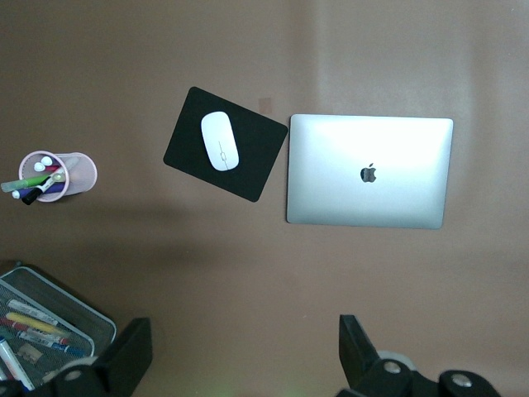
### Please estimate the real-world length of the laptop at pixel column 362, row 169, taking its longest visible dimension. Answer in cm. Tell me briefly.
Maybe 30.1 cm.

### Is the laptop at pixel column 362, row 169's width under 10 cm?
no

